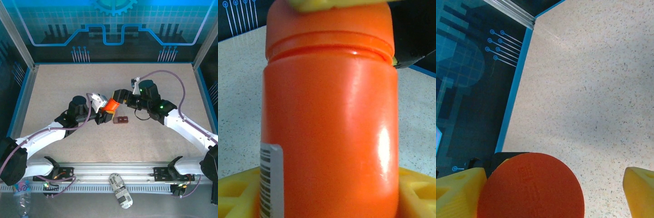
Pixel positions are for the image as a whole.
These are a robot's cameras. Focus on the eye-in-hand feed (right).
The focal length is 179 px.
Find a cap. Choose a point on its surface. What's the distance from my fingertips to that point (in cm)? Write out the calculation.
Where the fingertips would meet: pixel (554, 176), depth ≈ 9.3 cm
Cap: pixel (529, 189), depth ≈ 9.4 cm
Ahead = object depth - fingertip depth = 9.4 - 9.3 = 0.1 cm
Right of the fingertips ≈ -1.3 cm
Down from the fingertips ≈ 0.7 cm
Straight-line distance = √(ahead² + right² + down²) = √(0.1² + (-1.3)² + 0.7²) = 1.5 cm
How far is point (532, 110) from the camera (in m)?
0.574
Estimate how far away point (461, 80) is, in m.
0.638
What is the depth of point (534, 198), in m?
0.092
